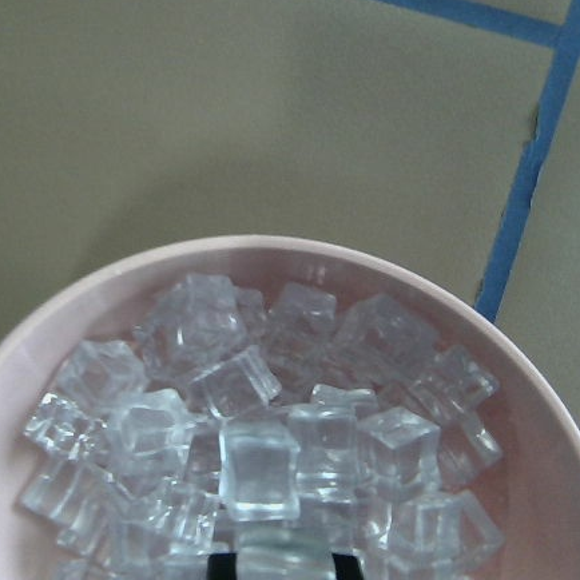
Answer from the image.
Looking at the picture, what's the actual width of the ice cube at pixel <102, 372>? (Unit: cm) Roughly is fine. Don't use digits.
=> Three centimetres.
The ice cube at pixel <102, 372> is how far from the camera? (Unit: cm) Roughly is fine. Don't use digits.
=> Twenty-two centimetres.
